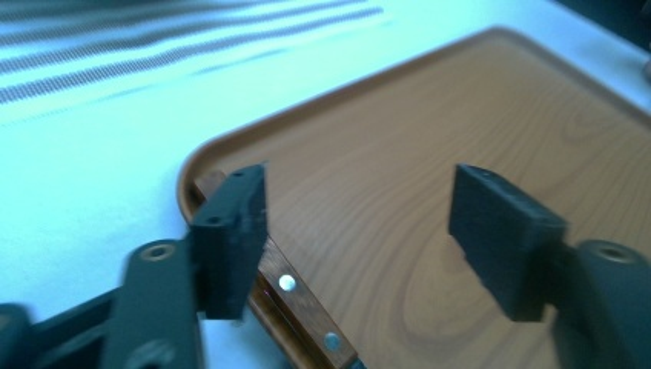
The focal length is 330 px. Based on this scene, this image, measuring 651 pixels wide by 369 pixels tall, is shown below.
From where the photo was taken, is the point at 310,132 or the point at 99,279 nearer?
the point at 99,279

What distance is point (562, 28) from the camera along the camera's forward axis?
1.392 ft

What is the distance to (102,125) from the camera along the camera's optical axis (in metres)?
0.170

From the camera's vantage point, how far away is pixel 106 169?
0.509ft

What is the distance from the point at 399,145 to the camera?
0.696 ft

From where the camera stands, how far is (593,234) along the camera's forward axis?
0.690 feet

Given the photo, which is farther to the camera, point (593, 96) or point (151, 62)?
point (593, 96)

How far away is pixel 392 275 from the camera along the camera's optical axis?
15.7 cm

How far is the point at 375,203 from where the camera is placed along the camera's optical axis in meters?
0.180

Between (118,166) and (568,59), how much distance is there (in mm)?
453

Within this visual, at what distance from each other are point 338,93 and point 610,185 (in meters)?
0.213

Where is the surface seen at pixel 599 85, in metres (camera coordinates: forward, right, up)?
(0.320, 0.265, 0.096)

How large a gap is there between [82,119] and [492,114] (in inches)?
10.73

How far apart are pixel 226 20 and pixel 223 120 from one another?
10.7cm

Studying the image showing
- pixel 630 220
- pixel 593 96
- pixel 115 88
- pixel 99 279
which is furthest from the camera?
pixel 593 96

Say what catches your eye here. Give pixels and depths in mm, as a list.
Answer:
- knife (297, 295): 129 mm

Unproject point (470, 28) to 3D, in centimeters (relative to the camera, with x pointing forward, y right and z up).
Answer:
(36.2, 15.8, 17.1)

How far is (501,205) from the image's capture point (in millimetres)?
79
